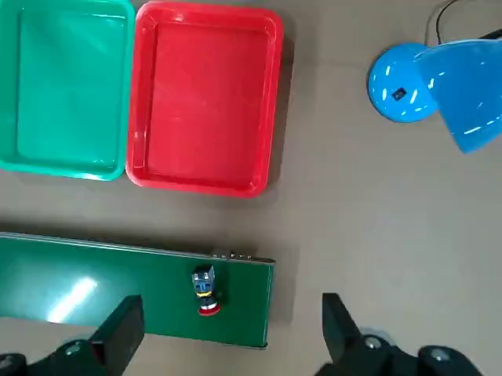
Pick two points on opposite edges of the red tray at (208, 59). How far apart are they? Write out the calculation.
Real size ≈ 26.1 cm
Edge pixels: (131, 90), (275, 105)
Size in the image = √((275 − 131)² + (105 − 90)²) = 145 px
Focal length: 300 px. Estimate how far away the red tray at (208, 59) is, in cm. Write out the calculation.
Depth = focal length × real size / size in the image = 300 × 26.1 / 145 = 54.0 cm
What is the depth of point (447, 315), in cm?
58.4
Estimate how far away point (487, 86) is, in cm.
25.6
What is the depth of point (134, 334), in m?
0.129
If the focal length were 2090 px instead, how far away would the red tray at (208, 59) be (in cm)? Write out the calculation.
Depth = focal length × real size / size in the image = 2090 × 26.1 / 145 = 376.2 cm
